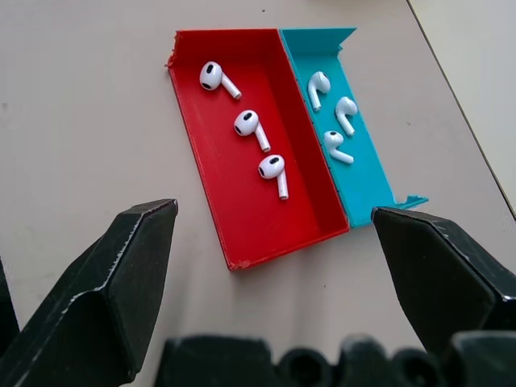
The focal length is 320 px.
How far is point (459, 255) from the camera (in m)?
0.07
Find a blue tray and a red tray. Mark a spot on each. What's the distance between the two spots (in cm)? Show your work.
Blue tray: pixel (312, 48), depth ≈ 24.9 cm
Red tray: pixel (260, 227), depth ≈ 20.4 cm
Gap across the image ≈ 14.2 cm
Depth gap = 24.9 - 20.4 = 4.5 cm
Total distance = √(gap across the image² + depth gap²) = √(14.2² + 4.5²) = 14.9 cm
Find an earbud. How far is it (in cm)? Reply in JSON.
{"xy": [212, 76], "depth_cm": 20.9}
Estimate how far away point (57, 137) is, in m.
0.18
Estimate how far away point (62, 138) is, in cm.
17.8
